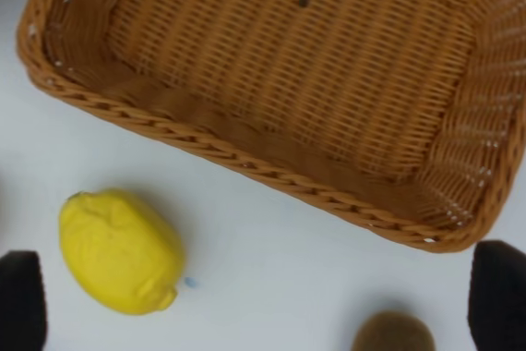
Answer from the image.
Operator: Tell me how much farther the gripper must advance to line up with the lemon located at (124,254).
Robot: 18.8cm.
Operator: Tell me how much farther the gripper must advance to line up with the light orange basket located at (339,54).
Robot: 29.2cm.
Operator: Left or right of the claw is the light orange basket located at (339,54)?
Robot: Right.
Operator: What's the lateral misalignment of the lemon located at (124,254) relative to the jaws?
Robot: Left 6.9cm.
